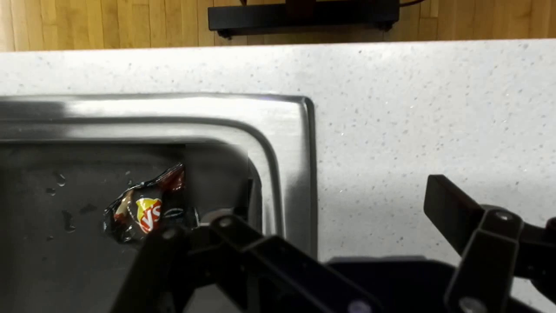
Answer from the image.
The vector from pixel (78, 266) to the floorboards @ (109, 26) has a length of 99.1 centimetres.
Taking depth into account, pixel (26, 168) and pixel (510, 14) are 133.7 centimetres apart.
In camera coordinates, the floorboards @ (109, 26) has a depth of 114.7 centimetres.
